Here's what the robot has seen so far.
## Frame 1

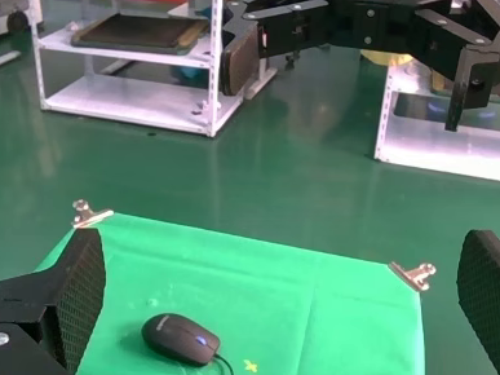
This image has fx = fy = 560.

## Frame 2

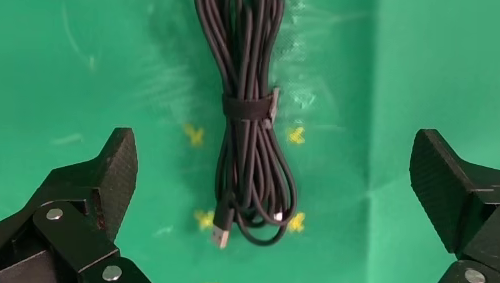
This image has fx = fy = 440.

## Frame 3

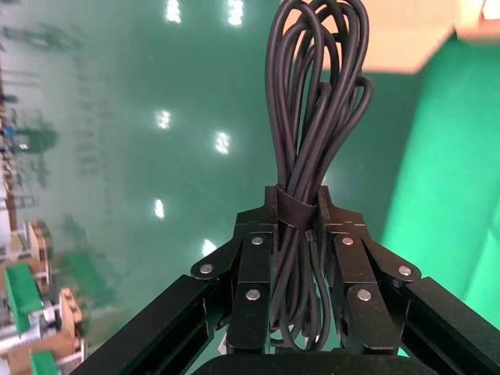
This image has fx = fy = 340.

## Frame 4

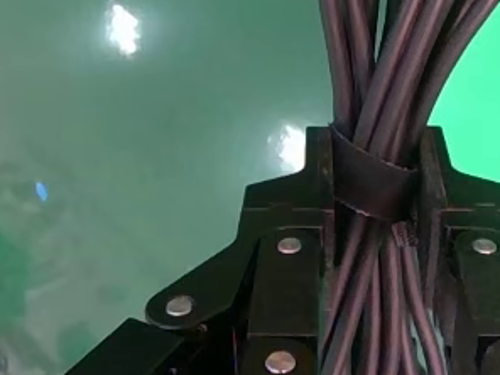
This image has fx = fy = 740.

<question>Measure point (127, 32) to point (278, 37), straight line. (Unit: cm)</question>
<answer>about 19.4 cm</answer>
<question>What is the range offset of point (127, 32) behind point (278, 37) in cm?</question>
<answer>about 14.0 cm</answer>
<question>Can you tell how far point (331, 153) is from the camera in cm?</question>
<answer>about 15.8 cm</answer>
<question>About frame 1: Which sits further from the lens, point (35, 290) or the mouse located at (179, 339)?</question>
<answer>the mouse located at (179, 339)</answer>
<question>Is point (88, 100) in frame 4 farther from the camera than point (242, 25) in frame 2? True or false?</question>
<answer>true</answer>
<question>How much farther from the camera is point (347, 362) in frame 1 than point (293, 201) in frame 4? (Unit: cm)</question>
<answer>60.6 cm</answer>
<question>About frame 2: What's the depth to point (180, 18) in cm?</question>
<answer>about 24.4 cm</answer>
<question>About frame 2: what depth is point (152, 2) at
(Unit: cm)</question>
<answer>about 24.2 cm</answer>
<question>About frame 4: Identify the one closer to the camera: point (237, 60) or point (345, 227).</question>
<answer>point (345, 227)</answer>
